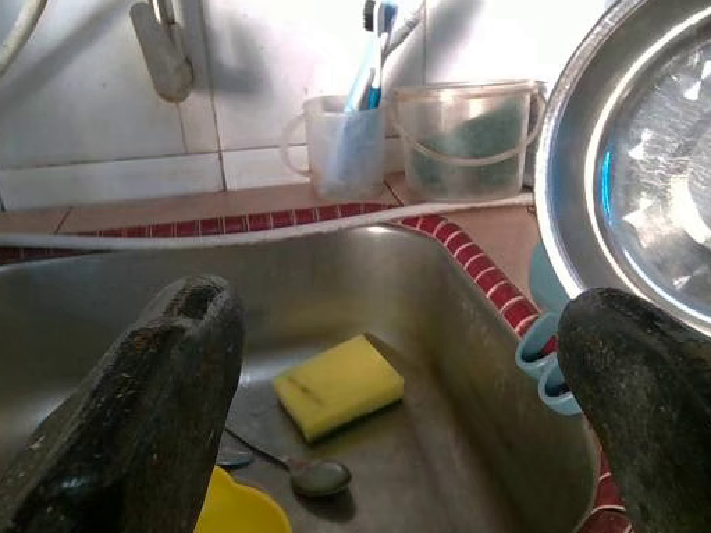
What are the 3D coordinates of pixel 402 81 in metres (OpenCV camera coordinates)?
(0.043, -0.170, 0.513)

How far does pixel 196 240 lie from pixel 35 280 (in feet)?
0.41

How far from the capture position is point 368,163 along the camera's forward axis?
18.75 inches

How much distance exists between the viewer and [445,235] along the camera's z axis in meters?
0.44

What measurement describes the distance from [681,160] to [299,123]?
362mm

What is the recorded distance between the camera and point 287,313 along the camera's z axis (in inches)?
19.31

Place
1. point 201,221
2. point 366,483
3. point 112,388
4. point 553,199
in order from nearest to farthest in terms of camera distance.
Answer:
1. point 112,388
2. point 553,199
3. point 366,483
4. point 201,221

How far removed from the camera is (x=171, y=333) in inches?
3.07

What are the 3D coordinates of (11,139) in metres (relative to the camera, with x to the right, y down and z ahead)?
(-0.284, -0.105, 0.465)

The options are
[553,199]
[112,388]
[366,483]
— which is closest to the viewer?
[112,388]

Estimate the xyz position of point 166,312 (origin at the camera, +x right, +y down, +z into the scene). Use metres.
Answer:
(-0.029, 0.007, 0.086)

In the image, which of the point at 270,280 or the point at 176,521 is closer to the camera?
the point at 176,521

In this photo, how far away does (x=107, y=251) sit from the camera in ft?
1.43

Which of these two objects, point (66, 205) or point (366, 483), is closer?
point (366, 483)

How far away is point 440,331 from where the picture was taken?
1.459 ft

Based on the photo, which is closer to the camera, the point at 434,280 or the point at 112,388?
the point at 112,388

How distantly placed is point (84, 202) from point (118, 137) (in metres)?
0.07

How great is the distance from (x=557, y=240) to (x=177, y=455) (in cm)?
16.8

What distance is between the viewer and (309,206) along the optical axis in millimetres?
485

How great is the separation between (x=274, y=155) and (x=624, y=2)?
14.59 inches

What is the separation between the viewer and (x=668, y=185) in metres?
0.20

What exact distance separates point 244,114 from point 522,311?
0.30 meters

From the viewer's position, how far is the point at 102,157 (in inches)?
19.20
